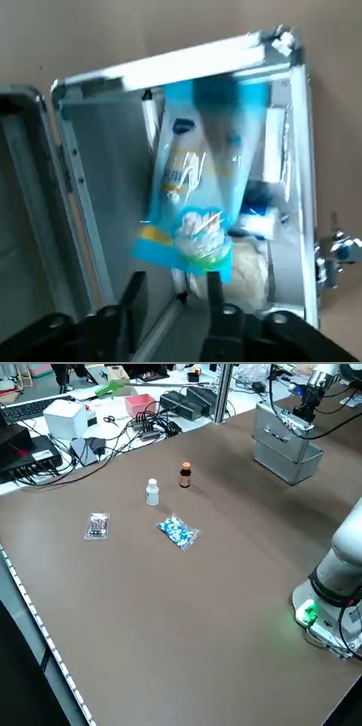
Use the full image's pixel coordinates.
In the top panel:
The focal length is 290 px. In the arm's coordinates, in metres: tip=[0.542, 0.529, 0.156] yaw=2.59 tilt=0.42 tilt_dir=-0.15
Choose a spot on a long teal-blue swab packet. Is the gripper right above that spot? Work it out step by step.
Long teal-blue swab packet: at (197, 182)
Going straight down, the gripper lands at: (233, 211)
Error right in the image ≈ -0.037 m
Error up in the image ≈ 0.021 m
Image right, in the arm's axes = (cos(yaw), sin(yaw)) = (cos(2.59), sin(2.59)) = (-0.852, 0.524)
Image up, in the arm's axes = (-sin(yaw), cos(yaw)) = (-0.524, -0.852)
Move = error right · image right + error up · image up = -0.037 · (-0.852, 0.524) + 0.021 · (-0.524, -0.852) = (0.021, -0.037) m
Goal = tip + move = (0.542, 0.529) + (0.021, -0.037) = (0.563, 0.492) m
Distance to move = √(0.021² + (-0.037)²) = 0.043 m
Lined up (within 0.02 m)? 0.043 ≥ 0.02, so no
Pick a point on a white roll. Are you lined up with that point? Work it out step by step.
White roll: at (241, 276)
Going straight down, the gripper lands at: (233, 211)
Error right in the image ≈ 0.006 m
Error up in the image ≈ -0.074 m
Image right, in the arm's axes = (cos(yaw), sin(yaw)) = (cos(2.59), sin(2.59)) = (-0.852, 0.524)
Image up, in the arm's axes = (-sin(yaw), cos(yaw)) = (-0.524, -0.852)
Move = error right · image right + error up · image up = 0.006 · (-0.852, 0.524) + (-0.074) · (-0.524, -0.852) = (0.034, 0.066) m
Goal = tip + move = (0.542, 0.529) + (0.034, 0.066) = (0.576, 0.595) m
Distance to move = √(0.034² + 0.066²) = 0.074 m
Lined up (within 0.02 m)? 0.074 ≥ 0.02, so no
